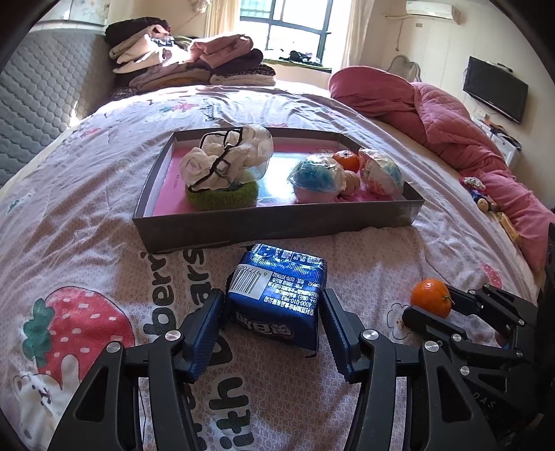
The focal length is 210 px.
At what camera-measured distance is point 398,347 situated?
0.07 meters

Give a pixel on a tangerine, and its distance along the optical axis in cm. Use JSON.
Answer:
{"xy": [347, 160], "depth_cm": 26.1}

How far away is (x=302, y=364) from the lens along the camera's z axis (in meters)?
0.11

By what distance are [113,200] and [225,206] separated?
14.4 centimetres

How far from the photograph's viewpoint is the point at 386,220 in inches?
8.16

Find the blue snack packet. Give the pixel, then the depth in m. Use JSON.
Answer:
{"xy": [278, 295], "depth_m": 0.107}

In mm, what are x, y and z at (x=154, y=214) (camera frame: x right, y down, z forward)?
(-115, -23, 182)

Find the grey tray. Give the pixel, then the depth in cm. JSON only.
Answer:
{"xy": [194, 227], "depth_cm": 15.2}

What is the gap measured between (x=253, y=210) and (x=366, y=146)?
36.7 centimetres

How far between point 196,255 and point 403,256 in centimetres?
18.8

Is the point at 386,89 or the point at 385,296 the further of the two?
the point at 386,89

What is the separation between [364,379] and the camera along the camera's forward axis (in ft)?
0.20

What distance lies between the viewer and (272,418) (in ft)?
0.28

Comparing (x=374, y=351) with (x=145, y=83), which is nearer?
(x=374, y=351)

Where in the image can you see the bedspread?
[87, 215]

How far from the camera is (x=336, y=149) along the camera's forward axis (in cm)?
36.2

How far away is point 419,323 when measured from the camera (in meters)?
0.12

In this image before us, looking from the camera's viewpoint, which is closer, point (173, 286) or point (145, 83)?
point (173, 286)

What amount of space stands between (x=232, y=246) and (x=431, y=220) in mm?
270

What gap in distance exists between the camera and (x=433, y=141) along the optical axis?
1.677ft

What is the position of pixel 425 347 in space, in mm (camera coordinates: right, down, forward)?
(60, 43, 61)
